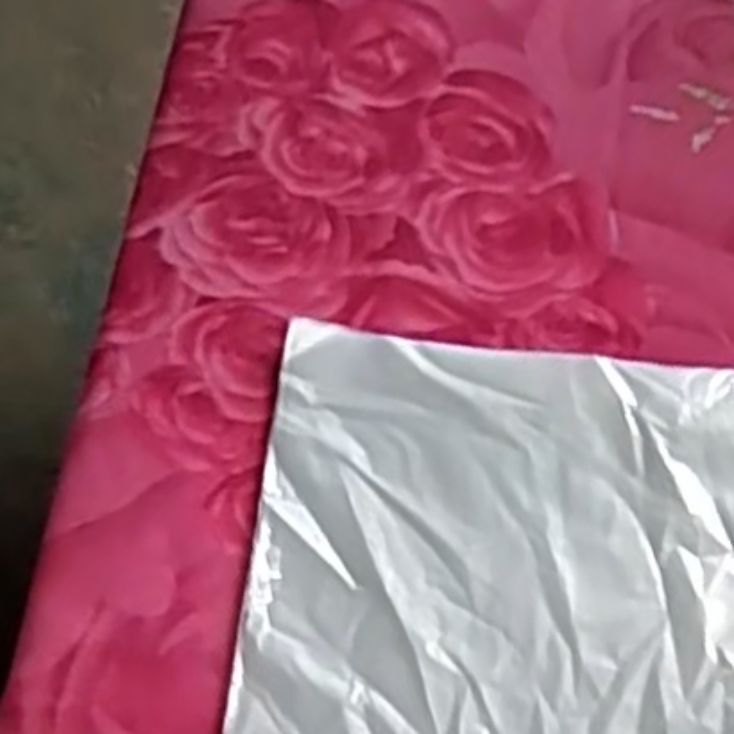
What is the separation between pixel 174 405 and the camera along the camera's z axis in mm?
434

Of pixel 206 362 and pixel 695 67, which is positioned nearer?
pixel 206 362

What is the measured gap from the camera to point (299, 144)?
1.684 feet

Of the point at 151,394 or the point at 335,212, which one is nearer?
the point at 151,394

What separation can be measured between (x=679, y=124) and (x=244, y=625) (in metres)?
0.295

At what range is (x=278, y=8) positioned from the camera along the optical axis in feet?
1.843

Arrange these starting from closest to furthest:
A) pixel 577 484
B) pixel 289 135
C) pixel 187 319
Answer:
pixel 577 484, pixel 187 319, pixel 289 135

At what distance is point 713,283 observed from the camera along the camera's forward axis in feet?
1.532

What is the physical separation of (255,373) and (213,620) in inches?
3.90

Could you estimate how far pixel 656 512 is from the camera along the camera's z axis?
40.2 cm

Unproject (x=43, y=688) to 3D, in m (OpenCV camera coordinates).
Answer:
(-0.101, 0.101, 0.372)

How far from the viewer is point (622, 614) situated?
1.241ft

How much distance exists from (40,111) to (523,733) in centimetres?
113.2

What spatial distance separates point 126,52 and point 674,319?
3.380 feet

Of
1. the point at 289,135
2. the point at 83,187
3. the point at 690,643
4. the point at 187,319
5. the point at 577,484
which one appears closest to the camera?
the point at 690,643

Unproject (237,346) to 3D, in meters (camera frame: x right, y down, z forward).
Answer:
(-0.048, -0.007, 0.448)

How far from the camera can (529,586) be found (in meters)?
0.387

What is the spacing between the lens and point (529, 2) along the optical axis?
1.829 ft

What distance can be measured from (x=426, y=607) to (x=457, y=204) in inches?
7.08

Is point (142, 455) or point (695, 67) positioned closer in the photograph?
point (142, 455)

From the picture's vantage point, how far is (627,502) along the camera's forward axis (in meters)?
0.405

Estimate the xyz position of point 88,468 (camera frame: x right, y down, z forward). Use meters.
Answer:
(-0.097, 0.036, 0.423)

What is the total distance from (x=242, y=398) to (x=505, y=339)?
0.102 metres
